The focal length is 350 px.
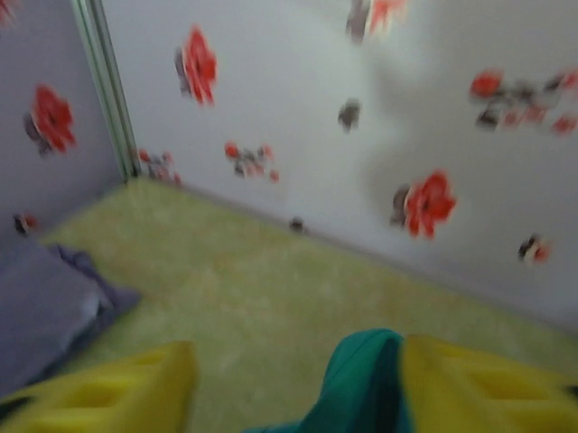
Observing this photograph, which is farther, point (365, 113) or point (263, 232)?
point (263, 232)

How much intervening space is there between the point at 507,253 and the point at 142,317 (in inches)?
20.57

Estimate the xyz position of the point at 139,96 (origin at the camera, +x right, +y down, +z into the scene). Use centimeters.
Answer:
(-29.0, -22.9, 66.6)

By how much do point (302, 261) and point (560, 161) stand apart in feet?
1.22

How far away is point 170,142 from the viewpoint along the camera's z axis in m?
0.69

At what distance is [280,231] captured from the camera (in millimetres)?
629

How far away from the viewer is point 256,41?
50.5cm

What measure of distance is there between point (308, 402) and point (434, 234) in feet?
1.01

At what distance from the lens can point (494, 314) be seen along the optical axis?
51.2 centimetres

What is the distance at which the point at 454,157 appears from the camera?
46.7 centimetres

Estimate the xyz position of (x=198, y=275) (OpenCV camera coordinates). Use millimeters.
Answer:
(-143, 90, 539)

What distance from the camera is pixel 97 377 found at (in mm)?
71

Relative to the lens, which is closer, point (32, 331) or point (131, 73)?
point (32, 331)

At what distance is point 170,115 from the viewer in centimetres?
65.6

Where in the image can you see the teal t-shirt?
[357, 383]

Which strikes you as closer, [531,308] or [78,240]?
[531,308]

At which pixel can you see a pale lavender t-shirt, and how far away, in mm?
(45, 307), 444 mm

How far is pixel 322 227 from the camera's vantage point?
636 mm

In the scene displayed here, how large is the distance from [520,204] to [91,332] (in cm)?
57.7
